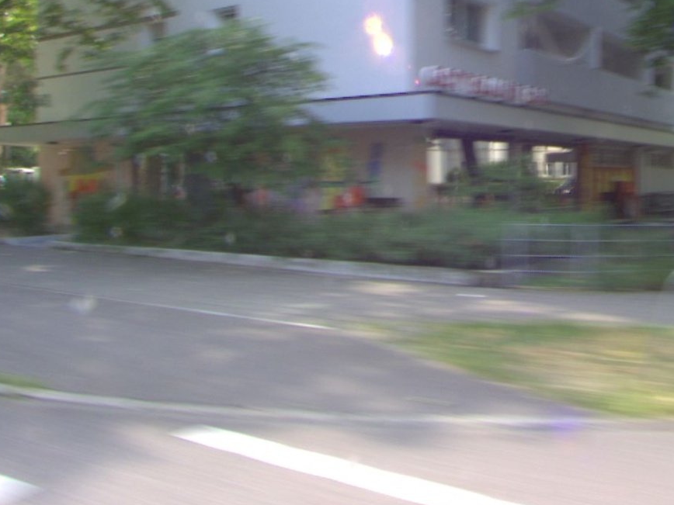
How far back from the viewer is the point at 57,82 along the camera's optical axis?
92.5 ft

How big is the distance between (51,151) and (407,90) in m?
15.6

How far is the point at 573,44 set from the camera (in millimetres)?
25465

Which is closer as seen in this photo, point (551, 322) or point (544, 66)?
point (551, 322)

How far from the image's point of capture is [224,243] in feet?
44.6

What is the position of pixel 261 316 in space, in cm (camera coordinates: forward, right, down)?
(870, -79, 66)

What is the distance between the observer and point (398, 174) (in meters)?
18.4

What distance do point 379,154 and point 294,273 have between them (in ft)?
24.1

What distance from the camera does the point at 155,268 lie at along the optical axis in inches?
517

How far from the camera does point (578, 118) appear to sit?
82.5ft

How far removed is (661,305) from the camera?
28.3 feet

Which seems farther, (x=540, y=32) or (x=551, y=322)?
(x=540, y=32)

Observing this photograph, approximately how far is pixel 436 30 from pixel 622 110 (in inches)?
464

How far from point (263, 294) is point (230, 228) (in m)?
3.57

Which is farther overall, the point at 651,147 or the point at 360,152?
the point at 651,147

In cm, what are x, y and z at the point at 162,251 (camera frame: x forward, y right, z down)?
(1466, -310, -4)

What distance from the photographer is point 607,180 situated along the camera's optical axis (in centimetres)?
2717

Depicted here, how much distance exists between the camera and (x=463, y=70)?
19.7 metres

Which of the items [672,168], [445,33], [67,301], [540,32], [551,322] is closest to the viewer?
[551,322]

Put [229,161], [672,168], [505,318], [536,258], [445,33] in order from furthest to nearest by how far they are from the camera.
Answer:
[672,168] → [445,33] → [229,161] → [536,258] → [505,318]

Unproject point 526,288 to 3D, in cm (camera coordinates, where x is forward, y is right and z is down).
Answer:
(995, 252, 47)

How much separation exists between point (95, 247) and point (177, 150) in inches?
138

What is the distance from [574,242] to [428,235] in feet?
9.22
